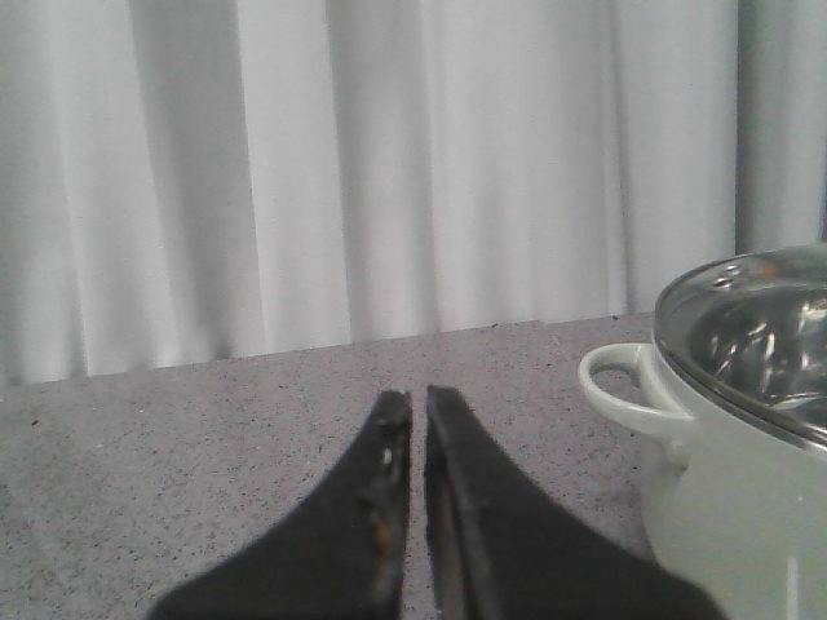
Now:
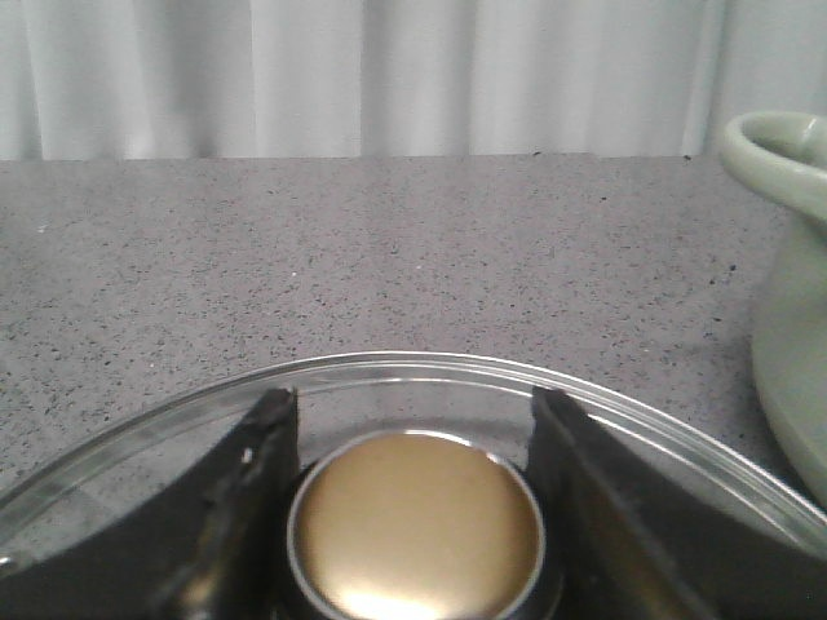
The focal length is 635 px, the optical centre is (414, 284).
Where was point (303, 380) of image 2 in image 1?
hidden
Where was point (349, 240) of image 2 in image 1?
[349, 426]
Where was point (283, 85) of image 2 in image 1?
[285, 296]
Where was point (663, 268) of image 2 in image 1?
[595, 425]
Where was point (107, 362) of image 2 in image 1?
[174, 557]
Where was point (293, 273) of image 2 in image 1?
[308, 461]
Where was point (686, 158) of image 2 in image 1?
[614, 318]
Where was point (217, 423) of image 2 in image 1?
hidden
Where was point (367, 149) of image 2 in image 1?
[356, 336]
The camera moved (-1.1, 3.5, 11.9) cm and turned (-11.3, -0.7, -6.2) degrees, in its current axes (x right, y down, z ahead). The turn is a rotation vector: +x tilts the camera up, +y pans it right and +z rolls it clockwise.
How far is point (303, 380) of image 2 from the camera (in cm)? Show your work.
Same point in image 1: hidden, so can't triangulate
Estimated depth ≈ 26.6 cm
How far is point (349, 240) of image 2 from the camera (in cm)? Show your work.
Same point in image 1: (349, 426)
Lens distortion: small
With the camera's turn undone = (349, 426) rotated by (11.3, 0.7, 6.2) degrees = (350, 291)
Parallax in y = 291 − 240 = 51 px
Pixels from centre = 291 − 284 = 7 px
Depth = (focal length × move down − pixels from centre × move ahead) / parallax = (635 × 3.5 − 7 × 11.9) / 51 = (2222.5 − 83.3) / 51 = 2139.2 / 51 = 41.9 cm
